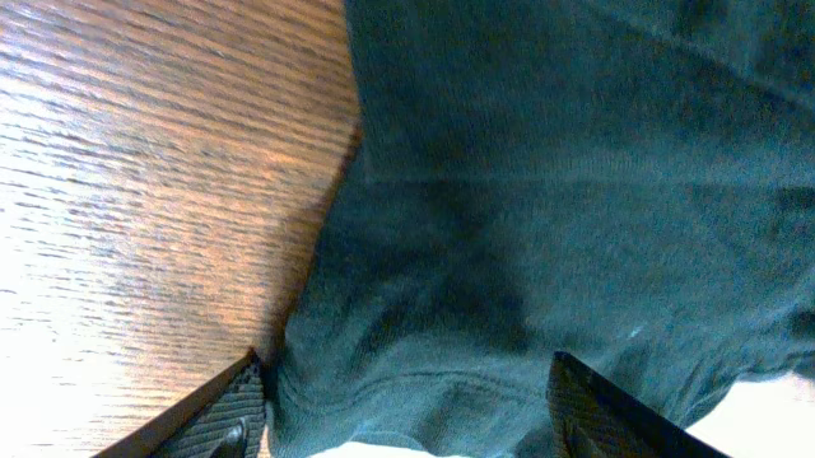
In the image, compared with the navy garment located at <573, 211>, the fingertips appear lower.
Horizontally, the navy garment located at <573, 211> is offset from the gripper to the right.
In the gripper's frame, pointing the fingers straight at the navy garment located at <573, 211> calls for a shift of 0.037 m right and 0.035 m up.
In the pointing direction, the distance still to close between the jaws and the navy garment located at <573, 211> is 0.013 m.
